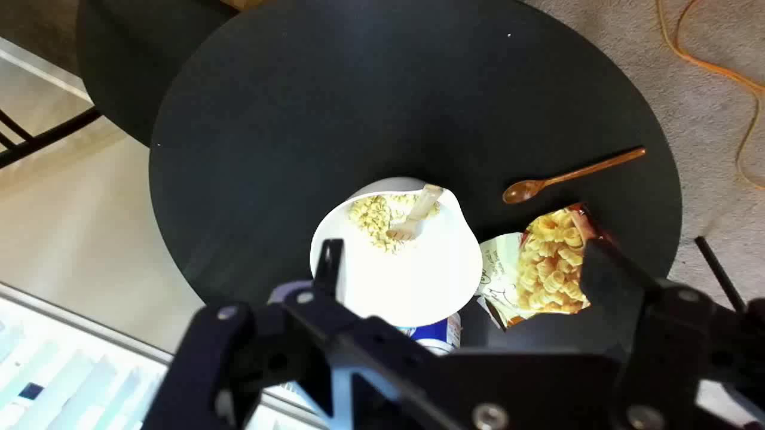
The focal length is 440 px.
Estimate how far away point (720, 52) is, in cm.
125.1
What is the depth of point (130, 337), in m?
1.151
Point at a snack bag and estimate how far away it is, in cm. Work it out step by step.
Location: (544, 263)
Edge pixels: (527, 226), (546, 313)
Apparent size = sqrt((546 - 527)**2 + (313 - 226)**2) = 89 px
Real size ~ 17.4 cm
Distance from the camera = focal length * real size / apparent size = 440 * 17.4 / 89 = 86.0 cm
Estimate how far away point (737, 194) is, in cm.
148.9
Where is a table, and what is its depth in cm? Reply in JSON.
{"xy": [358, 90], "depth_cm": 72.0}
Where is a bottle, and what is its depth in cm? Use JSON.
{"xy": [442, 331], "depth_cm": 82.5}
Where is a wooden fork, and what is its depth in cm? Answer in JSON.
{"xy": [420, 208], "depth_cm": 80.1}
